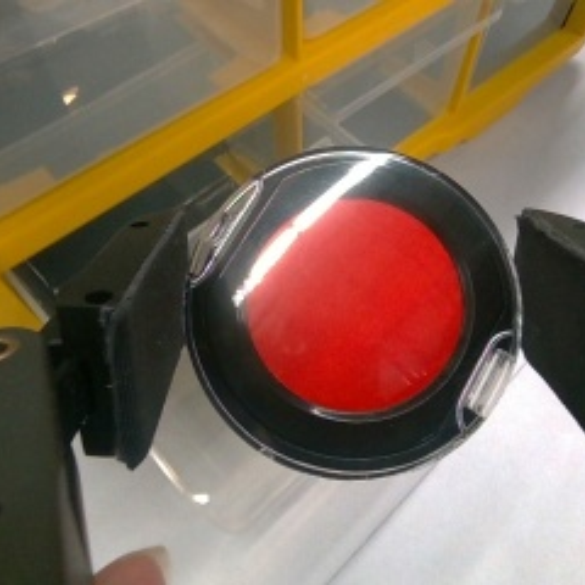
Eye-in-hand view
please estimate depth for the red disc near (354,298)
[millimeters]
90 mm
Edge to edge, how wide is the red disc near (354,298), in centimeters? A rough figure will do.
4 cm
